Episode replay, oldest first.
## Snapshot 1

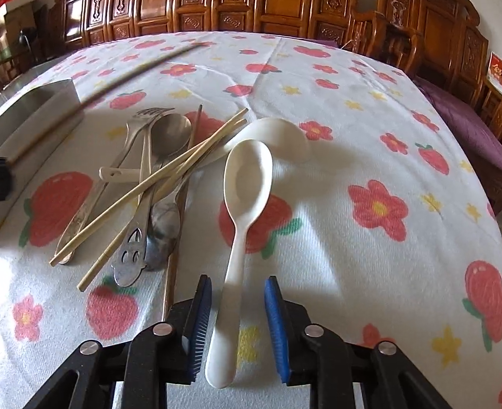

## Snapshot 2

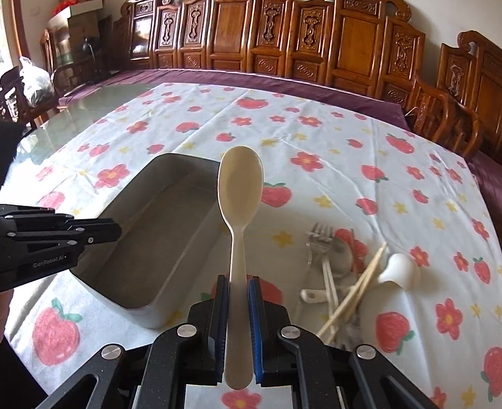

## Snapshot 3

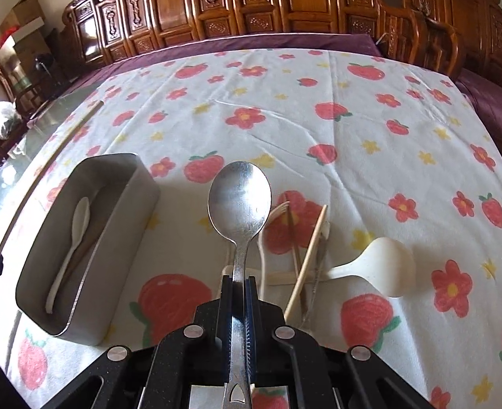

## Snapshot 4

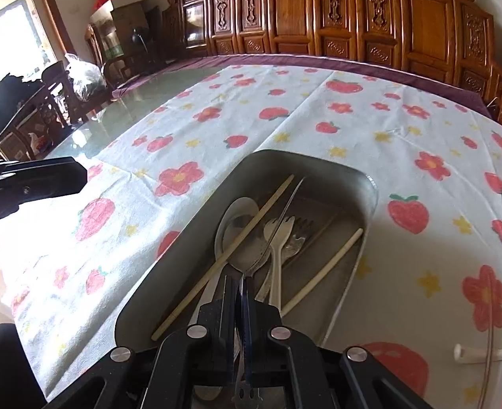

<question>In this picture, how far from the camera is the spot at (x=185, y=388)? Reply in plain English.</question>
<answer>That's 51 millimetres.</answer>
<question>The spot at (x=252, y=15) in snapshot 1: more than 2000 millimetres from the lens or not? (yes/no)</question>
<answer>no</answer>
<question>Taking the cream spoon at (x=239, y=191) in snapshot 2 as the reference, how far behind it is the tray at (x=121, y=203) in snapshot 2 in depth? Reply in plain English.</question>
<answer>My estimate is 115 millimetres.</answer>
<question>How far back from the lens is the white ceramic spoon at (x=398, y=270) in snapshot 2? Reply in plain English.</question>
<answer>About 237 millimetres from the camera.</answer>
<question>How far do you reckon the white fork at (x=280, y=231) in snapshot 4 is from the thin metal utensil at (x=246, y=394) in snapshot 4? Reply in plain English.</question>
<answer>I get 128 millimetres.</answer>
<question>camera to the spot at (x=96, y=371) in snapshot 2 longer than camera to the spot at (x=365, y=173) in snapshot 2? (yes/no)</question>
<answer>no</answer>
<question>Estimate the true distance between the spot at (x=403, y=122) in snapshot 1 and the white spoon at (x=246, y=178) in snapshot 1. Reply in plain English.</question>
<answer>I'd say 254 millimetres.</answer>
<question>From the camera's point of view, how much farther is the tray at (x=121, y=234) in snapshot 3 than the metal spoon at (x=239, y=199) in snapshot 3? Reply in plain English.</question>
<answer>I'd say 61 millimetres.</answer>
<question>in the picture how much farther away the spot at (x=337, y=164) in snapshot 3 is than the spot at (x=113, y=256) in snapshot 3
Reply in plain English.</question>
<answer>Looks like 66 millimetres.</answer>
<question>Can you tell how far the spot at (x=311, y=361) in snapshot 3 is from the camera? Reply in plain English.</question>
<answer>I'd say 61 millimetres.</answer>
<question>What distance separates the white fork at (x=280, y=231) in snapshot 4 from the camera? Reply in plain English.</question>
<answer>Maybe 197 millimetres.</answer>
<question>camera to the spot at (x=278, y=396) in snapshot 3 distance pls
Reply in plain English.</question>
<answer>It's roughly 141 millimetres from the lens.</answer>
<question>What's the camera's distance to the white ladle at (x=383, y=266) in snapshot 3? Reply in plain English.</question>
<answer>About 168 millimetres.</answer>
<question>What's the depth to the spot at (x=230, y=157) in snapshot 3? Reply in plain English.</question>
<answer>It's 292 millimetres away.</answer>
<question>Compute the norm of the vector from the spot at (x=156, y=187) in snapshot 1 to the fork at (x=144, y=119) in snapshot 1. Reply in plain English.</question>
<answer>Best guess: 81 millimetres.</answer>
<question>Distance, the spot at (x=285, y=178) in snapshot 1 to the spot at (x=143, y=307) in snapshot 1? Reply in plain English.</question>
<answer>Roughly 130 millimetres.</answer>
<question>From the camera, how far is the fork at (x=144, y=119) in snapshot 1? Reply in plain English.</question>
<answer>That's 190 millimetres.</answer>
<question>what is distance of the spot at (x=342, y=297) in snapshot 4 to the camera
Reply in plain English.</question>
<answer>It's 172 millimetres away.</answer>
